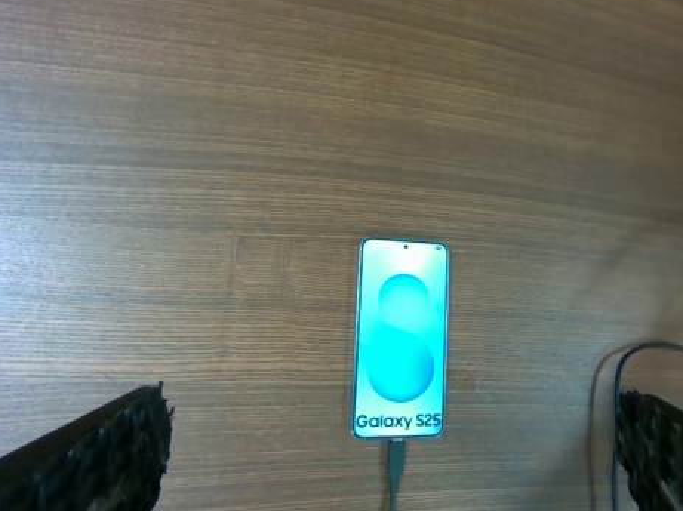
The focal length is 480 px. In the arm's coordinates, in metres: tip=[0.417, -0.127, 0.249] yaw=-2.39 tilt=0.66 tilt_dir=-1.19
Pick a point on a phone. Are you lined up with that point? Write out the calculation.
Phone: pixel (399, 387)
Spot straight below the gripper: (299, 344)
Gap right in the picture ≈ 0.074 m
Gap up in the picture ≈ -0.031 m
Picture right, in the arm's axes = (cos(yaw), sin(yaw)) = (cos(-2.39), sin(-2.39)) = (-0.731, -0.683)
Picture up, in the arm's axes = (-sin(yaw), cos(yaw)) = (0.683, -0.731)
Move = gap right × picture right + gap up × picture up = 0.074 × (-0.731, -0.683) + (-0.031) × (0.683, -0.731) = (-0.075, -0.028) m
Target = tip + move = (0.417, -0.127) + (-0.075, -0.028) = (0.342, -0.155) m
Distance to move = √((-0.075)² + (-0.028)²) = 0.080 m
Lined up (within 0.02 m)? 0.080 ≥ 0.02, so no
